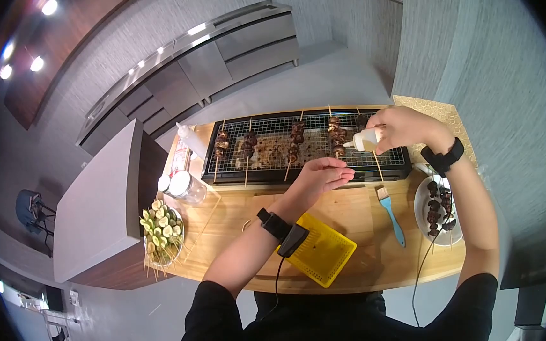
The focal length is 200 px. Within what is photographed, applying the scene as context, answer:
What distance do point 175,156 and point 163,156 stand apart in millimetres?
333

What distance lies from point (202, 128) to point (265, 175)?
41.6cm

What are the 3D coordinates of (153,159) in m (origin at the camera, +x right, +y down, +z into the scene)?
(-0.623, -0.066, 0.882)

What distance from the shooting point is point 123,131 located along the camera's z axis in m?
0.796

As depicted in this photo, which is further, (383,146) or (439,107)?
(439,107)

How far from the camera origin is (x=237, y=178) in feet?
1.838

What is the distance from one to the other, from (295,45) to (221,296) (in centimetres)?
227.6

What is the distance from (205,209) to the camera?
1.943 feet

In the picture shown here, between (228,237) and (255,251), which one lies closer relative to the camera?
(255,251)

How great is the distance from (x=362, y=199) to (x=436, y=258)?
26.8 cm

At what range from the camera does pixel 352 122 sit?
534 millimetres

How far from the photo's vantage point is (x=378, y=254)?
1.319 ft

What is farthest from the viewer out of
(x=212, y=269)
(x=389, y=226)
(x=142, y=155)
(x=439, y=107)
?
(x=142, y=155)

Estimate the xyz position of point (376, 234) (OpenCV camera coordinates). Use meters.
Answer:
(0.258, 0.157, 0.422)

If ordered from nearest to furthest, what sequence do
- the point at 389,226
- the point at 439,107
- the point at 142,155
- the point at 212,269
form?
the point at 212,269 < the point at 389,226 < the point at 439,107 < the point at 142,155

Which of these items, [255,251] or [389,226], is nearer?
[255,251]

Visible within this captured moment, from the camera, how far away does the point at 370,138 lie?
378mm

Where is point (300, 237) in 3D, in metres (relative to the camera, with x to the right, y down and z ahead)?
(0.053, 0.129, 0.361)

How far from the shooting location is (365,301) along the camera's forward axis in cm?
43.0

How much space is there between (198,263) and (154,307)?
4.423 feet

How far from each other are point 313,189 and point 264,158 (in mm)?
263

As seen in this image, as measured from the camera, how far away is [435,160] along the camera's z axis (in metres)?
0.258

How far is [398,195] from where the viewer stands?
1.521ft
